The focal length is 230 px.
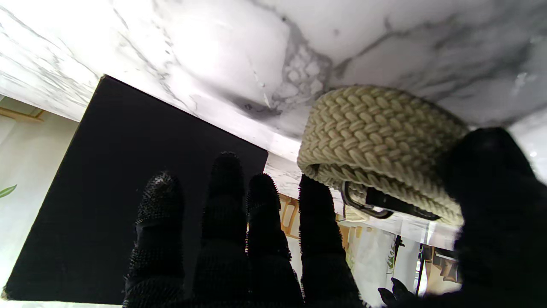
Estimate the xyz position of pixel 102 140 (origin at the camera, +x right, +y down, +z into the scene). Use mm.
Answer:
(-110, -11, 154)

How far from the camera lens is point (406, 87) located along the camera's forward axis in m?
0.076

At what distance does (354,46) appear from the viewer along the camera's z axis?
0.238ft

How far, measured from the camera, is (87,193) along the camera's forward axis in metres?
0.149

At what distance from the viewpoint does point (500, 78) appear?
67 millimetres

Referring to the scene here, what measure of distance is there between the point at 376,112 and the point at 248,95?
6.9 centimetres

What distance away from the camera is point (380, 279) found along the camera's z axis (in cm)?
125.6

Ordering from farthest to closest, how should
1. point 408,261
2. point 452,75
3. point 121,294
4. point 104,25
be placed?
1. point 408,261
2. point 121,294
3. point 104,25
4. point 452,75

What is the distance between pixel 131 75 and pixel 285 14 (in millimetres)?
118

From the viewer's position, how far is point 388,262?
1.301m

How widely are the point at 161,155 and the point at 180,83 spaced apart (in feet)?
0.207

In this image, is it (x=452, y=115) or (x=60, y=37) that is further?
(x=60, y=37)

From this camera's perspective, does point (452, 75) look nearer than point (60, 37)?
Yes

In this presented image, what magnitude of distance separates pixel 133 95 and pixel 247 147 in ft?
0.320

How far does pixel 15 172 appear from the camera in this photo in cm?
42.9

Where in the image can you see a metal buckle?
(367, 205)

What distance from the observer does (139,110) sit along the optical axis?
166 mm

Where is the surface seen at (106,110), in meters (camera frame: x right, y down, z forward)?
(-0.108, -0.031, 0.155)
